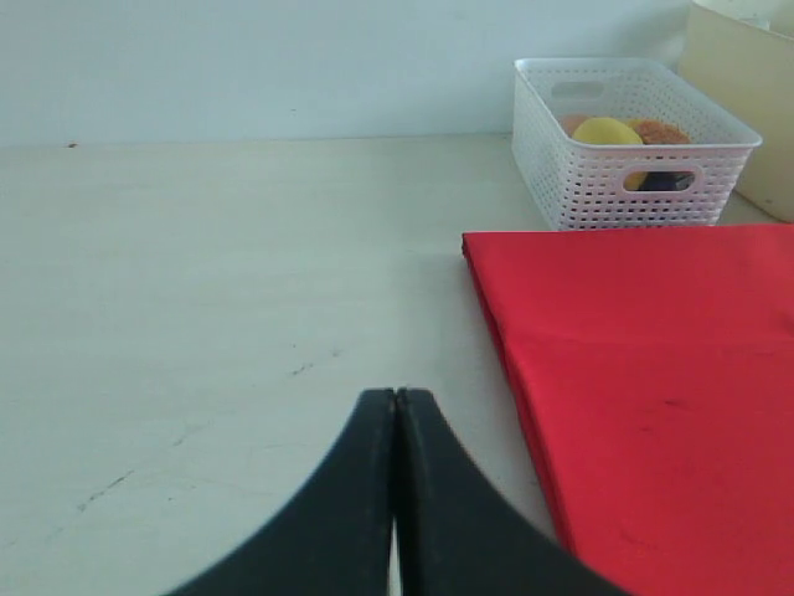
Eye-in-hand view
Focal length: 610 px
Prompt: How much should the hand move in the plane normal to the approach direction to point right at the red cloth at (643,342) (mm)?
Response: 151 millimetres right; 101 millimetres down.

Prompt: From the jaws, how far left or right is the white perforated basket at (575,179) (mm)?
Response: 134 millimetres right.

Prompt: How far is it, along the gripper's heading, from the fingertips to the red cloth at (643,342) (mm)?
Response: 237 millimetres.

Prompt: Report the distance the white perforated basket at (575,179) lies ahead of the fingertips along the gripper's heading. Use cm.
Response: 35.6 centimetres.

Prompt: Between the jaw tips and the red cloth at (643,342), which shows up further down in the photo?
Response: The jaw tips.

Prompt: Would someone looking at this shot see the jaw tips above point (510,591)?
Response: Yes.

